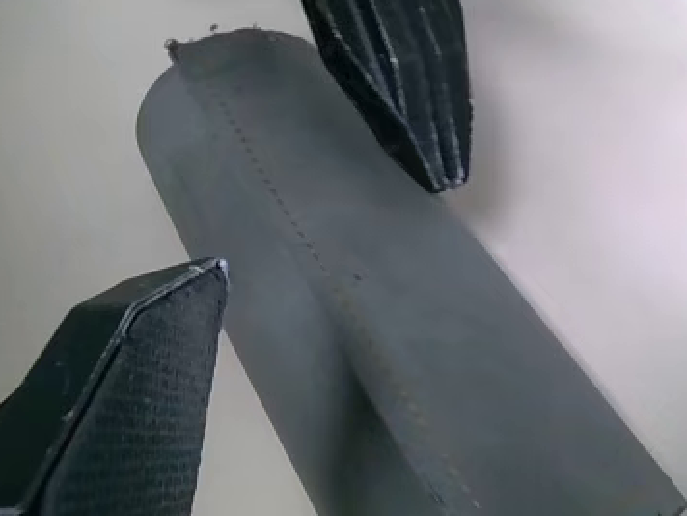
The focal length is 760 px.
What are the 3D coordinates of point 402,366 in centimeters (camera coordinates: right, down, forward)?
(1.2, 2.1, 15.1)

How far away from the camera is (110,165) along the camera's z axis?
0.759ft

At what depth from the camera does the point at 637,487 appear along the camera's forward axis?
0.453ft

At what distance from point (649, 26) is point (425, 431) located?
223 mm

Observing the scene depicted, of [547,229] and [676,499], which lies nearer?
[676,499]

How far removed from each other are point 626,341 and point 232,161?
110 mm

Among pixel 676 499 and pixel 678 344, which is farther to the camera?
pixel 678 344

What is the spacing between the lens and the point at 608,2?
30.2 cm

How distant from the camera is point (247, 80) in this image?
201 millimetres

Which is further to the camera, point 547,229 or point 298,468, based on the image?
point 547,229

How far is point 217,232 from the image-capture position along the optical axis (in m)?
0.19

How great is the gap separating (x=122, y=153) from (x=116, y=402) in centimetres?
17.5

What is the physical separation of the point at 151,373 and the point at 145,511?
0.043ft

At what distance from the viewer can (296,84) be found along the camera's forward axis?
0.20 metres

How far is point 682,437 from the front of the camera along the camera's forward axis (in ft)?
0.58

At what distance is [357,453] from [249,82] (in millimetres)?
100

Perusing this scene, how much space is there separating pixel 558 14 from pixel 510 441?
0.685ft

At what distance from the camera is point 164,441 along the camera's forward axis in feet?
0.27

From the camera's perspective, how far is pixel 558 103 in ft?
0.84

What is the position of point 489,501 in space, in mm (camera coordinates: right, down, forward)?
(26, 43, 134)

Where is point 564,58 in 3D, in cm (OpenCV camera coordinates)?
(8.2, -7.4, 27.5)
